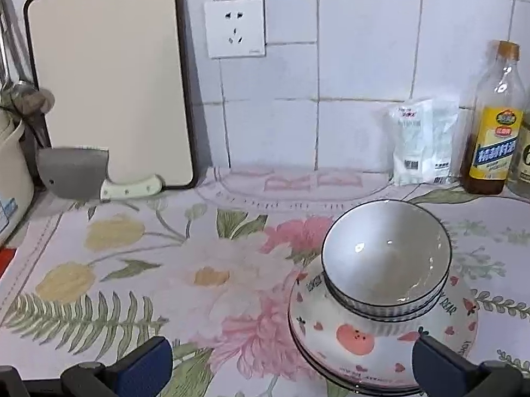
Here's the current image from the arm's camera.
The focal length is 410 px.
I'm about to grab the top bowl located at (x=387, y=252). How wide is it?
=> 11.9 centimetres.
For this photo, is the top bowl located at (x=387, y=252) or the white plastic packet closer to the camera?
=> The top bowl.
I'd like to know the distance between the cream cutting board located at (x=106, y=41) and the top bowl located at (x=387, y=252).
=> 50.4 centimetres.
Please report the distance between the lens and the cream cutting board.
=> 51.5 centimetres.
